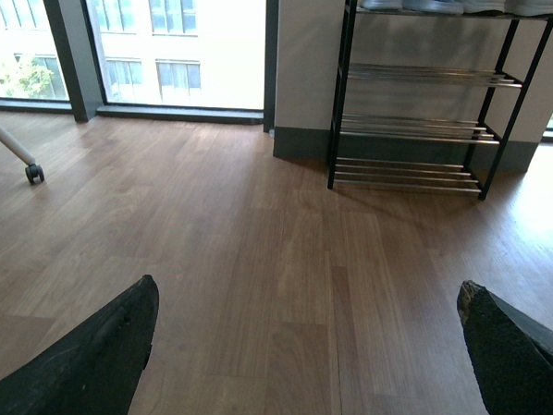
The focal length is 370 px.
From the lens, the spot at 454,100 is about one thousand two hundred sixty-eight millimetres away.
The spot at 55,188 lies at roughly one thousand one hundred thirty-one millimetres from the camera.
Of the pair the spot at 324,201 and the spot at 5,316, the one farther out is the spot at 324,201.
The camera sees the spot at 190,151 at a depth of one thousand four hundred fourteen millimetres.
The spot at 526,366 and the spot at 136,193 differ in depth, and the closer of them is the spot at 526,366.
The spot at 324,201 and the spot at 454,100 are six hundred five millimetres apart.
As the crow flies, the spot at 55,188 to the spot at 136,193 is two hundred fifty-nine millimetres.
